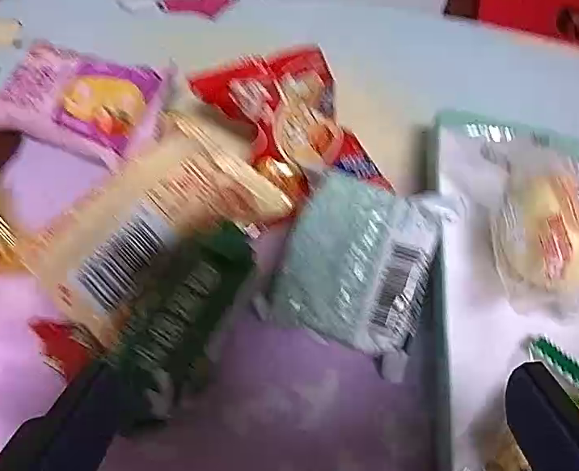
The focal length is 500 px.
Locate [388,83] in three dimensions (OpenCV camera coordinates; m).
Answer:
(0.061, -0.094, 0.293)

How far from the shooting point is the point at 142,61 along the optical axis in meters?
0.28

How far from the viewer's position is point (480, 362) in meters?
0.19

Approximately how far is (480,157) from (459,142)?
0.044ft

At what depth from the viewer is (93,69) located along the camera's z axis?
8.65 inches

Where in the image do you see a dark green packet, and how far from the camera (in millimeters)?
[184,321], 150 millimeters

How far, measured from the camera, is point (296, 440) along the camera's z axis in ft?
0.55

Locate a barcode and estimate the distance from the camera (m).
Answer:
(399, 290), 0.172 m

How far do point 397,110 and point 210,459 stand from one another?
0.21 m

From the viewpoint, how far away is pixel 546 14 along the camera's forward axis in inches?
16.16

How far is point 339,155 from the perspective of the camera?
223mm

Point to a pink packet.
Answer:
[79,99]

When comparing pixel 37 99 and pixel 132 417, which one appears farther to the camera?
pixel 37 99

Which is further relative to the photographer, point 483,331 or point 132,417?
point 483,331

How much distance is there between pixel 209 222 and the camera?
0.18 meters

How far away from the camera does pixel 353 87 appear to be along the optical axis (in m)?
0.29

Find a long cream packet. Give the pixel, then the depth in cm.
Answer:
[152, 232], 17.0 cm

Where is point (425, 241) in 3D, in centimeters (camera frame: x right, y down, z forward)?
(4.9, 0.2, 17.3)

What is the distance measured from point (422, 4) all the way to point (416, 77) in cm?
13.6

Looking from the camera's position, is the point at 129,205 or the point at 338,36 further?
the point at 338,36

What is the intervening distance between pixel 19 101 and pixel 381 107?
19.9cm
